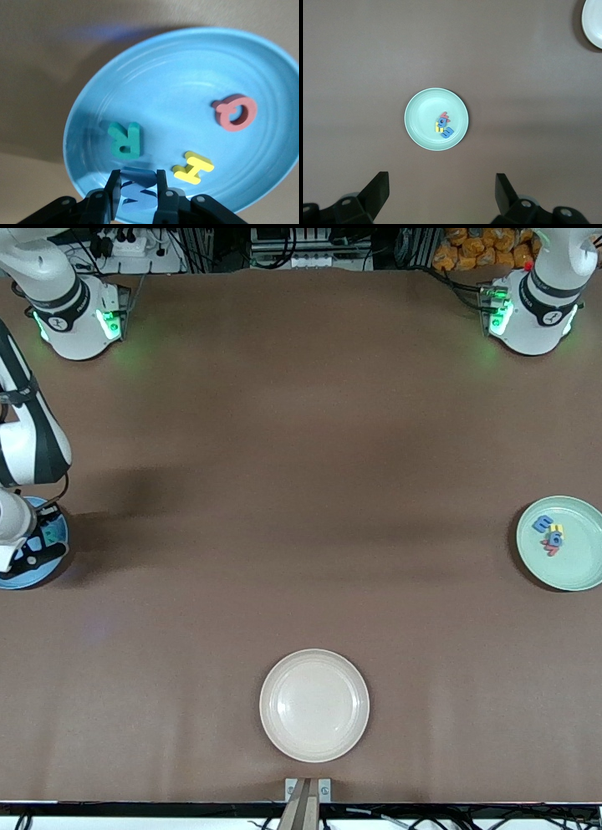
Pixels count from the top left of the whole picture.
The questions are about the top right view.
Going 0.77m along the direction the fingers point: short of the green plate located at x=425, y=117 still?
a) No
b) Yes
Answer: a
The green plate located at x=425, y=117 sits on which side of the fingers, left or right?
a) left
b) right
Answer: a
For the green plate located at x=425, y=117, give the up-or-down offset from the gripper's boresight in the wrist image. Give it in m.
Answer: 0.014m up
